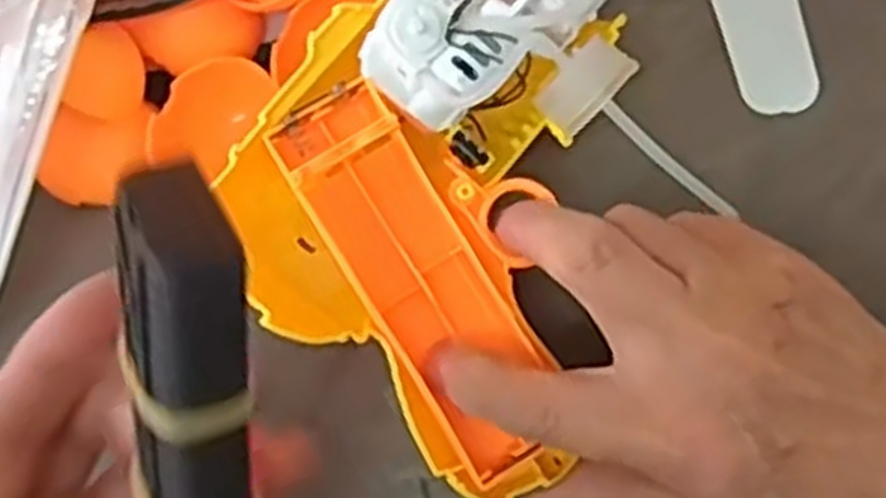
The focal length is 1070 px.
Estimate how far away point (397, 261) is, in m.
0.28
